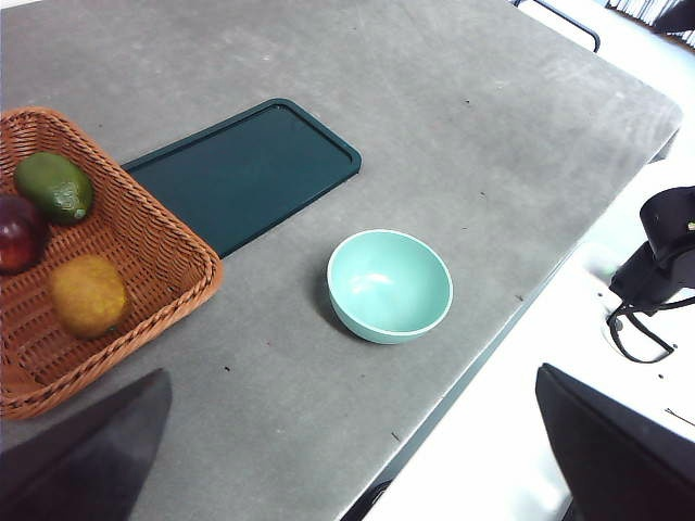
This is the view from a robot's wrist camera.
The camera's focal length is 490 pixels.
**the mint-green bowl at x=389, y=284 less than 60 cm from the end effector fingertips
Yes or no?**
yes

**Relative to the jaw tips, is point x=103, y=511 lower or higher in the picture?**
lower

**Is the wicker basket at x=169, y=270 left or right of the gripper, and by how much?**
left 17.3 cm

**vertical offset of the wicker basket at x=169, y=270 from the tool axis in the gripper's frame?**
down 9.8 cm

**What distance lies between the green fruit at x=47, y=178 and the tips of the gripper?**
about 44.1 cm

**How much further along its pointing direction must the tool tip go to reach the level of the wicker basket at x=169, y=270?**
about 32.0 cm

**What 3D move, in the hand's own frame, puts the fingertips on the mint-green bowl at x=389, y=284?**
right 3.4 cm, then down 13.2 cm, then forward 36.7 cm

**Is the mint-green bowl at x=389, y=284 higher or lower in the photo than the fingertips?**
higher

